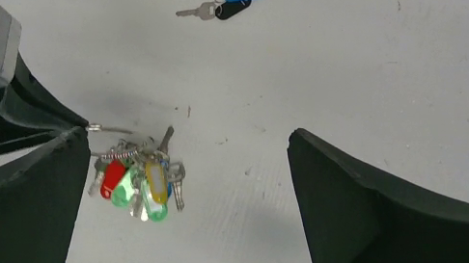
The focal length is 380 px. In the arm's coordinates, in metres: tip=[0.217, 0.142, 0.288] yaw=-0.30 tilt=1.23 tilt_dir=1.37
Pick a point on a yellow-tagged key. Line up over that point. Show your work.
Yellow-tagged key: at (155, 175)
Going straight down, the gripper lands at: (260, 189)
Error right in the image ≈ -0.109 m
Error up in the image ≈ 0.014 m
Image right, in the arm's axes = (cos(yaw), sin(yaw)) = (cos(-0.30), sin(-0.30)) = (0.955, -0.296)
Image up, in the arm's axes = (-sin(yaw), cos(yaw)) = (0.296, 0.955)
Move = error right × image right + error up × image up = -0.109 × (0.955, -0.296) + 0.014 × (0.296, 0.955) = (-0.100, 0.046) m
New position = tip + move = (0.217, 0.142) + (-0.100, 0.046) = (0.117, 0.188) m
Distance to move = √((-0.100)² + 0.046²) = 0.110 m
Lined up before moving (within 0.02 m)? 0.110 ≥ 0.02, so no
